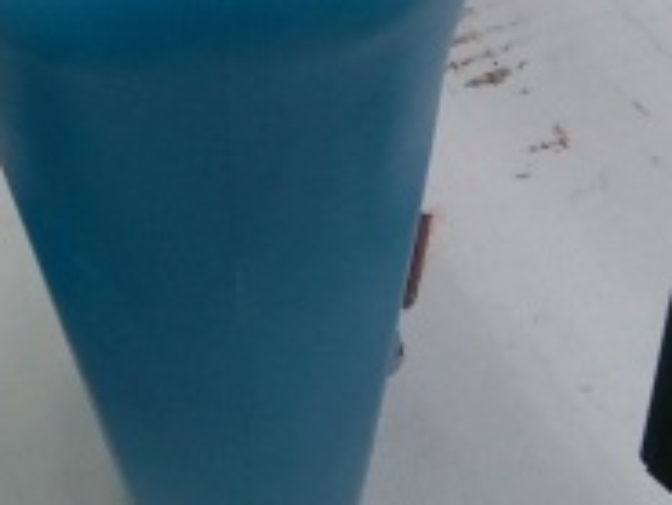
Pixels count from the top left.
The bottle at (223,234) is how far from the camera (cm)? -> 6.4 centimetres
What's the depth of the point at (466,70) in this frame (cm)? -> 27.6 centimetres
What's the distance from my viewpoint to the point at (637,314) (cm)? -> 22.2 centimetres
